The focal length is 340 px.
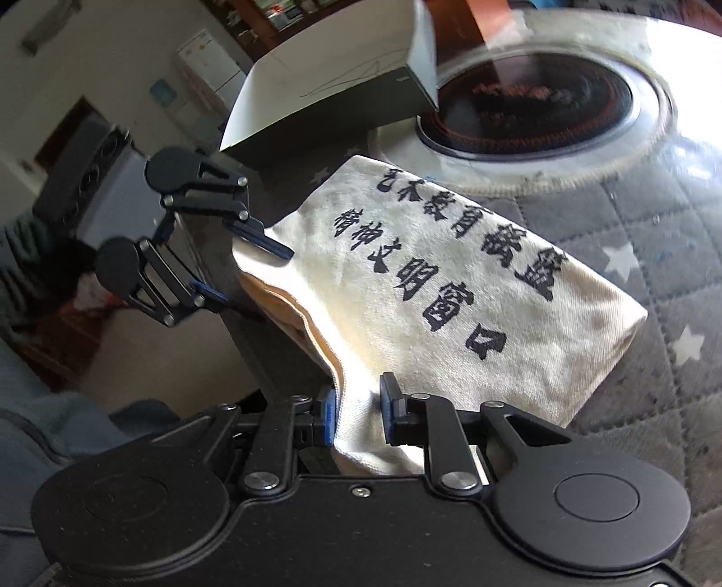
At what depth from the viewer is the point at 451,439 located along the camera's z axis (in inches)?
2.81

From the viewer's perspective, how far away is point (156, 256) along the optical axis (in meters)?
0.21

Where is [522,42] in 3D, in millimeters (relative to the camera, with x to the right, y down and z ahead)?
(219, -347, 315)

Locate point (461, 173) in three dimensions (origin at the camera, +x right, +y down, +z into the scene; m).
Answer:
(0.078, -0.097, 0.239)

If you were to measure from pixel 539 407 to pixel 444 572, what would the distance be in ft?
0.34

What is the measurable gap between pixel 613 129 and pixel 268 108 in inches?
17.46

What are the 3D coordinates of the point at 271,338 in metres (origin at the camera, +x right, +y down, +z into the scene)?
(-0.068, 0.030, 0.252)

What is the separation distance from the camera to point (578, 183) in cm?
17.7

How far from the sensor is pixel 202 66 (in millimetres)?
2973

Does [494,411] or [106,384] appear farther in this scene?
[106,384]

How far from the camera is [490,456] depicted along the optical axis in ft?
0.24

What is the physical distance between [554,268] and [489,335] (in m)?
0.05

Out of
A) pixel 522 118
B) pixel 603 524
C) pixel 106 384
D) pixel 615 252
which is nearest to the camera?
pixel 603 524

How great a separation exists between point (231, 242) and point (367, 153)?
186 mm

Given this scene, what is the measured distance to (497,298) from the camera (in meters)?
0.16

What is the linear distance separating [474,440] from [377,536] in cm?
5.4

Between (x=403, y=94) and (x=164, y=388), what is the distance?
67.36 inches

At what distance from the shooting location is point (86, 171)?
0.15 m

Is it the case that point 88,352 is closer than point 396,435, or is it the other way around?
point 396,435

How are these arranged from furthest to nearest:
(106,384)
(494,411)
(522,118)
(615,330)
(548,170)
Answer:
(106,384) > (522,118) > (548,170) > (615,330) > (494,411)

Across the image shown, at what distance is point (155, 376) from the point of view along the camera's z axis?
157.8 centimetres

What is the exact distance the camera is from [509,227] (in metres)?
0.17

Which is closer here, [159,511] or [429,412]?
[159,511]
